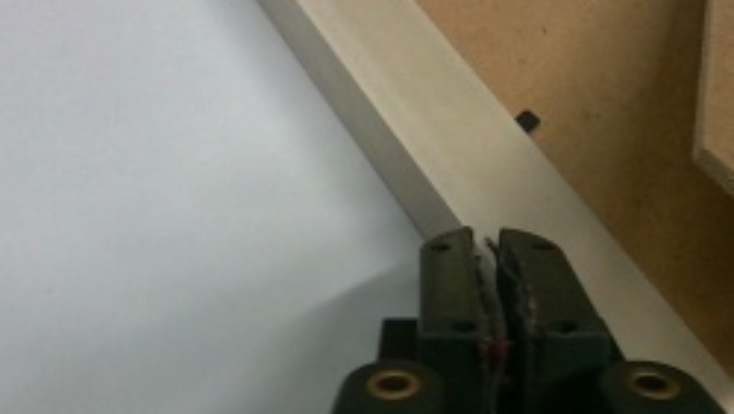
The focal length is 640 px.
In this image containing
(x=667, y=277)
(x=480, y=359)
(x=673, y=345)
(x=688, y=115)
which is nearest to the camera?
(x=480, y=359)

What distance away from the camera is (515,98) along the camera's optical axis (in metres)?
0.154

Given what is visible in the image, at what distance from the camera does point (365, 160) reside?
0.435ft

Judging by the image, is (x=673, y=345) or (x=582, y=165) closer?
(x=673, y=345)

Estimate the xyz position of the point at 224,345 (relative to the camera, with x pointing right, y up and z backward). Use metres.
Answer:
(-0.026, -0.026, -0.120)

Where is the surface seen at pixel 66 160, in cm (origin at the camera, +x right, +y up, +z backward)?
(-6.3, 0.9, -14.1)

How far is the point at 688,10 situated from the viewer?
0.176m

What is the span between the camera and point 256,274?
127mm

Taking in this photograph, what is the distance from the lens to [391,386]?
0.073 m

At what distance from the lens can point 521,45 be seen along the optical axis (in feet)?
0.541

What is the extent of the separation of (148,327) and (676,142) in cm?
12.9

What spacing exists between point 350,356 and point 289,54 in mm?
78

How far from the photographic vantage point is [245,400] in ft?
0.375

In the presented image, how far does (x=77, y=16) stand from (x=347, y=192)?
3.33 inches

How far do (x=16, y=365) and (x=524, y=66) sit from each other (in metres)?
0.129

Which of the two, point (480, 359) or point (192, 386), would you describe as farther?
point (192, 386)

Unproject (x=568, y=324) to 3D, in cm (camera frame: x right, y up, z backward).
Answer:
(2.5, -1.5, -7.7)

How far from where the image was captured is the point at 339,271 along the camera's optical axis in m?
0.128

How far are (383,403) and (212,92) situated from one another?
10.3 cm

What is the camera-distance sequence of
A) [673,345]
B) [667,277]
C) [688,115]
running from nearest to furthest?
[673,345] < [667,277] < [688,115]

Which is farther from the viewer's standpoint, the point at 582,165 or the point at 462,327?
the point at 582,165

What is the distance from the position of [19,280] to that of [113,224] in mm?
20

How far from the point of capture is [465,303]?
0.272 feet
